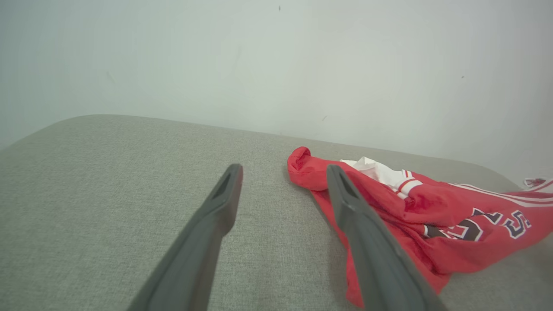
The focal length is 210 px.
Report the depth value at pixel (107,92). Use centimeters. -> 53.9 cm
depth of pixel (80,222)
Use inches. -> 7.6 in
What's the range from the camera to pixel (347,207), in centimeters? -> 8.1 cm
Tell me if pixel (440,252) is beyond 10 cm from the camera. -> yes
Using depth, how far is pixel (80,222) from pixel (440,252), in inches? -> 14.4 in
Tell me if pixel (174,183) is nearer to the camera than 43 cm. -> yes
